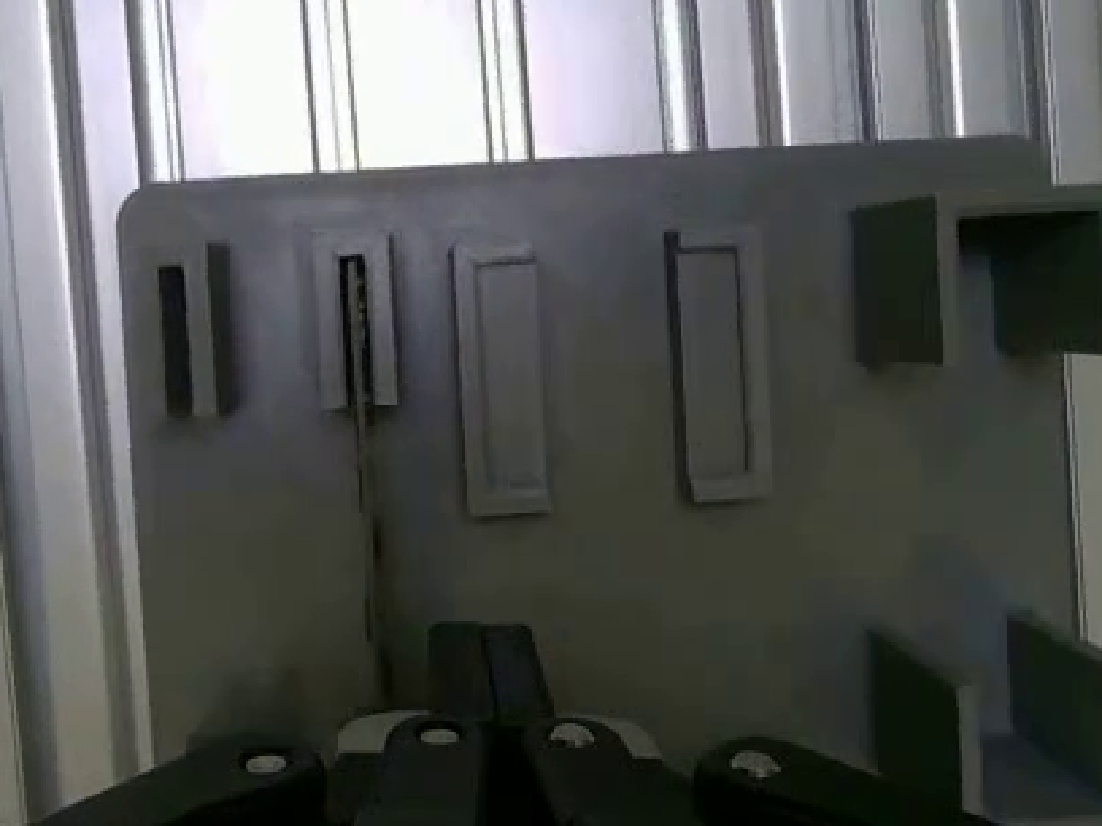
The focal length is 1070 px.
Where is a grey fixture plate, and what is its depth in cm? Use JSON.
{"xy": [706, 608], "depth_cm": 23.5}
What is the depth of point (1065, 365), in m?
0.242
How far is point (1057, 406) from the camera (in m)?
0.237
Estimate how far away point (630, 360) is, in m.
0.234
